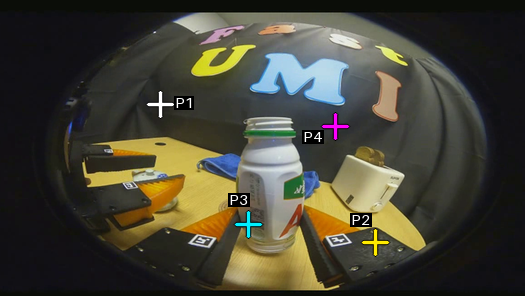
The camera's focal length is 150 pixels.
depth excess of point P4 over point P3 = 35 centimeters.
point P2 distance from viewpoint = 5 centimeters.
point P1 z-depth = 65 centimeters.
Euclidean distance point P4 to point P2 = 47 centimeters.
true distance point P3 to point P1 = 86 centimeters.
